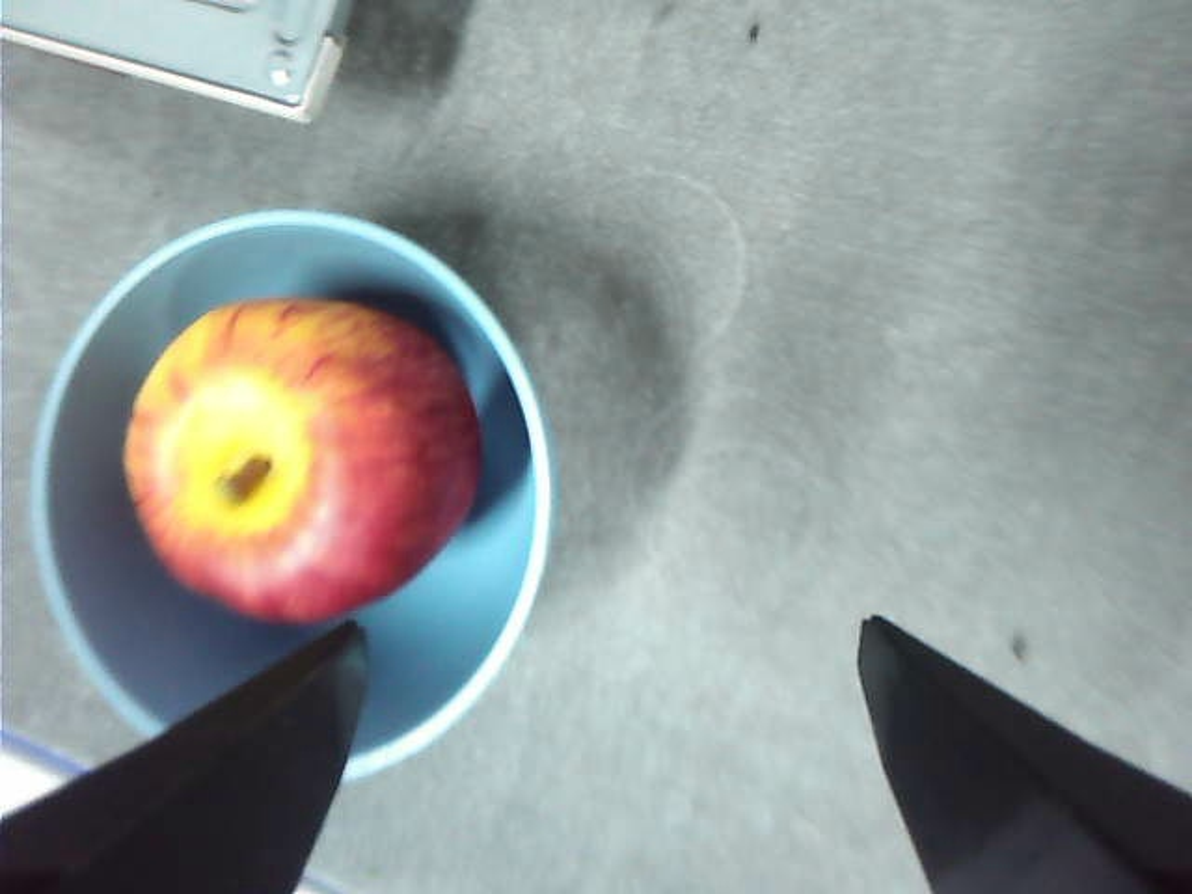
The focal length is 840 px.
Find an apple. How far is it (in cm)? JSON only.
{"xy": [304, 438], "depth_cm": 16.7}
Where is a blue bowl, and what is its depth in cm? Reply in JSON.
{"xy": [155, 643], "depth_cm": 19.6}
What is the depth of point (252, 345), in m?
0.169
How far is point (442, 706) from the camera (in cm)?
17.4
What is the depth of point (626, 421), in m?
0.222
